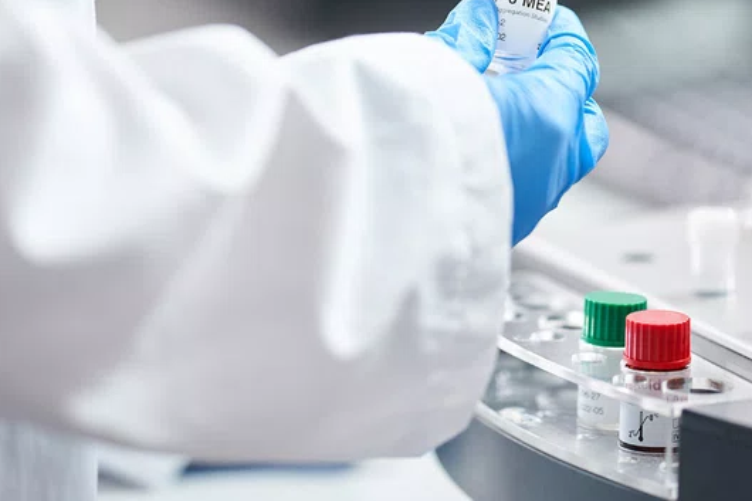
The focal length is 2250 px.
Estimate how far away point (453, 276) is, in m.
0.69
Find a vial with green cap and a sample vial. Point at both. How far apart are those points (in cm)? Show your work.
Vial with green cap: at (603, 354), depth: about 78.1 cm
Sample vial: at (654, 378), depth: about 75.1 cm
Gap across the image: about 1.4 cm
Depth gap = 78.1 - 75.1 = 3.0 cm
Distance = sqrt(gap across the image^2 + depth gap^2) = sqrt(1.4^2 + 3.0^2) = 3.3 cm
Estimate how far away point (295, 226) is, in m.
0.67
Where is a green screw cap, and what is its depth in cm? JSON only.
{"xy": [607, 317], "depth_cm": 77.9}
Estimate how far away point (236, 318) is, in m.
0.67
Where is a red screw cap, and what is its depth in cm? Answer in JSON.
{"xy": [657, 341], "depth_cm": 75.3}
